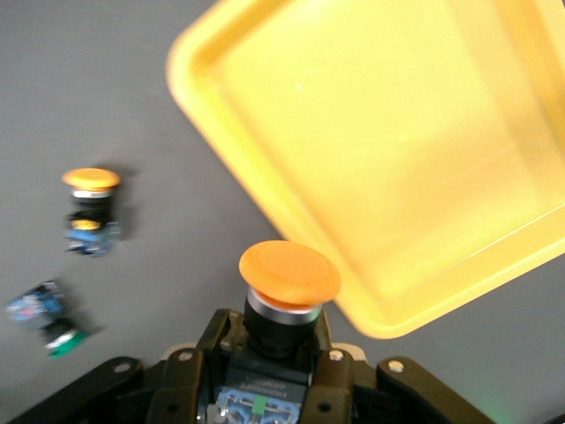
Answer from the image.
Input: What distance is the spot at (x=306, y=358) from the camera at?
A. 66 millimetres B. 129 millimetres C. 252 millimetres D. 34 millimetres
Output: B. 129 millimetres
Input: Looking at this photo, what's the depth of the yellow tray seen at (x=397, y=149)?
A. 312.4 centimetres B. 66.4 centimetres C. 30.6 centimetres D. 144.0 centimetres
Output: C. 30.6 centimetres
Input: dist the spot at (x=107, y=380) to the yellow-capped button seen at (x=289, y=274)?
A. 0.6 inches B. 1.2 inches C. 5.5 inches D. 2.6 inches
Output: D. 2.6 inches
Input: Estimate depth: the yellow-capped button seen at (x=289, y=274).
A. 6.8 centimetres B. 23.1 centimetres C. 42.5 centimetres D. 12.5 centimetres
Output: D. 12.5 centimetres
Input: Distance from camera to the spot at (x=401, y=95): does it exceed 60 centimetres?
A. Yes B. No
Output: B. No
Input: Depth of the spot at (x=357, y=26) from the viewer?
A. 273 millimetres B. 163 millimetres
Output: A. 273 millimetres
